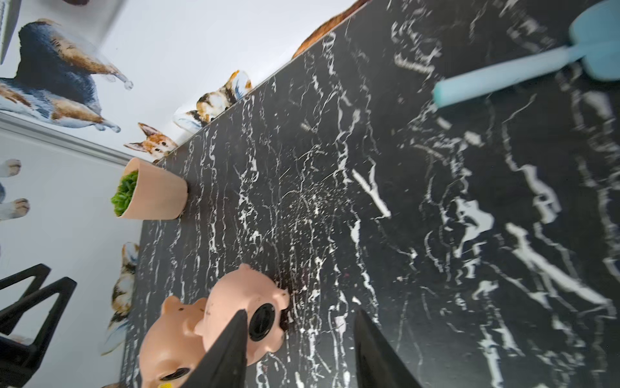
Q: How far in front of the end effector tip, along its axis, is the pale pink piggy bank at (244,288)? [metres] Reply in plain English.
A: The pale pink piggy bank at (244,288) lies ahead of the gripper tips, along the gripper axis, by 0.135 m.
Q: Tell me whether the pale pink piggy bank at (244,288) sits left of the fingers. Return a boolean.
A: True
